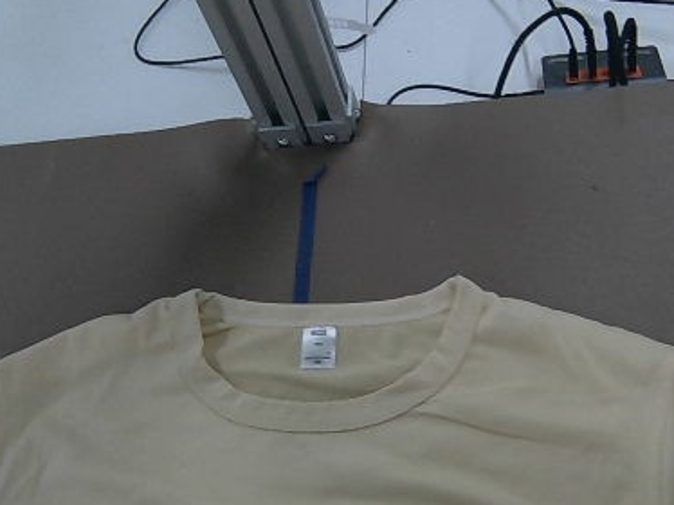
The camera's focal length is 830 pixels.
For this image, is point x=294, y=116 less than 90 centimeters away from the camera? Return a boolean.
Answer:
true
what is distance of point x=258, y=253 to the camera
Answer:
roughly 54.6 centimeters
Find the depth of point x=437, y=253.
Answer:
roughly 51.5 centimeters
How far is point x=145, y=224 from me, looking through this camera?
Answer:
roughly 57.9 centimeters
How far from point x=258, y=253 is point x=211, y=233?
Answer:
roughly 3.9 centimeters
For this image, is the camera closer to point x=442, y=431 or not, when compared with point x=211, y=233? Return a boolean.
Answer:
true
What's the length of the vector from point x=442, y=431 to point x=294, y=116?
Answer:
roughly 22.6 centimeters
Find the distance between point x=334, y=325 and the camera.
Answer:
roughly 50.7 centimeters
